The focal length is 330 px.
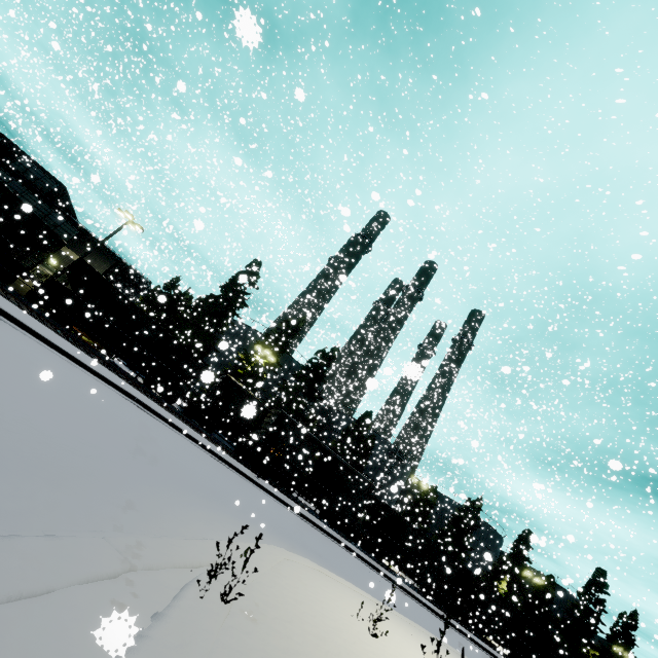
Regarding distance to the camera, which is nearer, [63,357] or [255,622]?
[255,622]

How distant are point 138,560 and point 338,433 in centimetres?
4945

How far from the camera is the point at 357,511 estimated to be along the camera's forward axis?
2822cm

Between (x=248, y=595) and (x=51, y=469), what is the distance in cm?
231

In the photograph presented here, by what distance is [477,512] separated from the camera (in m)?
46.9

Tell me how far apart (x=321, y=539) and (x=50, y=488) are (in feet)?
53.8

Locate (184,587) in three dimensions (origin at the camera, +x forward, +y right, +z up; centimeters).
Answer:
(233, -102, -183)

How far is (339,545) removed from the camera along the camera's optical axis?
19750mm

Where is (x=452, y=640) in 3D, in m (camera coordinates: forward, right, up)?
(15.11, 5.69, -14.28)

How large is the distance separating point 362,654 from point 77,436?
474cm

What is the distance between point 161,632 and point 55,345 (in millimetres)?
13709

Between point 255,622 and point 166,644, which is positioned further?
point 255,622

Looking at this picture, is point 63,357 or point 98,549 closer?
point 98,549

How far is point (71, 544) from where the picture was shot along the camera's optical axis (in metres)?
1.84

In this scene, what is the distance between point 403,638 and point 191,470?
20.6 feet

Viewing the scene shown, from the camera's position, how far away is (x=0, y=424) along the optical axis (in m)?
3.46

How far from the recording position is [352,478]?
28.5 m

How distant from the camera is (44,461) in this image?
3406 mm

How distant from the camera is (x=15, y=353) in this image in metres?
7.29

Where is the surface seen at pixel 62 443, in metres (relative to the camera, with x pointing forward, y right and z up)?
(4.20, -3.41, -1.46)

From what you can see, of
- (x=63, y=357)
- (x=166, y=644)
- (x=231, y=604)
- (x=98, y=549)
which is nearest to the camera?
(x=166, y=644)

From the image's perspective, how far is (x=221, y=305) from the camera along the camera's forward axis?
128ft

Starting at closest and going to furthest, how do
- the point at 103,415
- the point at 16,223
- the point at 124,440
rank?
the point at 124,440 < the point at 103,415 < the point at 16,223
